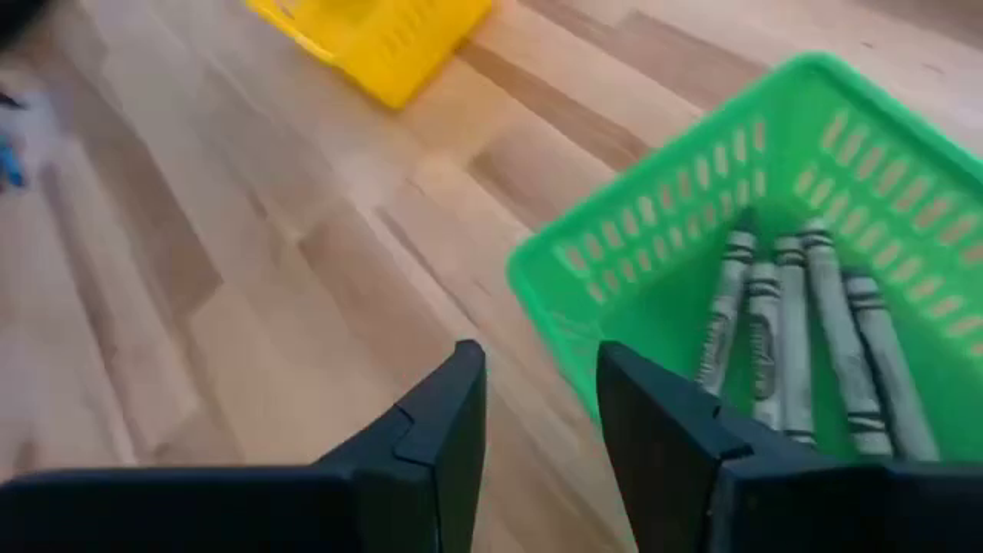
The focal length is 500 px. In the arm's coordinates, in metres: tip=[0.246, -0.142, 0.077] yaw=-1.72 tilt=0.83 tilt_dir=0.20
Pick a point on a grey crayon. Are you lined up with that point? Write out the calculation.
Grey crayon: pixel (910, 424)
Where the gripper would land, going straight down: (579, 384)
Gap right in the picture ≈ 0.087 m
Gap up in the picture ≈ -0.010 m
Picture right, in the arm's axes = (cos(yaw), sin(yaw)) = (cos(-1.72), sin(-1.72)) = (-0.149, -0.989)
Picture up, in the arm's axes = (-sin(yaw), cos(yaw)) = (0.989, -0.149)
Move = gap right × picture right + gap up × picture up = 0.087 × (-0.149, -0.989) + (-0.010) × (0.989, -0.149) = (-0.023, -0.085) m
Goal = tip + move = (0.246, -0.142) + (-0.023, -0.085) = (0.223, -0.227) m
Distance to move = √((-0.023)² + (-0.085)²) = 0.088 m
Lined up (within 0.02 m)? 0.088 ≥ 0.02, so no
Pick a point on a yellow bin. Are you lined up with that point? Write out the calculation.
Yellow bin: pixel (384, 39)
Where the gripper would land, going straight down: (579, 384)
Gap right in the picture ≈ -0.080 m
Gap up in the picture ≈ 0.162 m
Picture right, in the arm's axes = (cos(yaw), sin(yaw)) = (cos(-1.72), sin(-1.72)) = (-0.149, -0.989)
Picture up, in the arm's axes = (-sin(yaw), cos(yaw)) = (0.989, -0.149)
Move = gap right × picture right + gap up × picture up = -0.080 × (-0.149, -0.989) + 0.162 × (0.989, -0.149) = (0.172, 0.055) m
Goal = tip + move = (0.246, -0.142) + (0.172, 0.055) = (0.418, -0.087) m
Distance to move = √(0.172² + 0.055²) = 0.181 m
Lined up (within 0.02 m)? 0.181 ≥ 0.02, so no
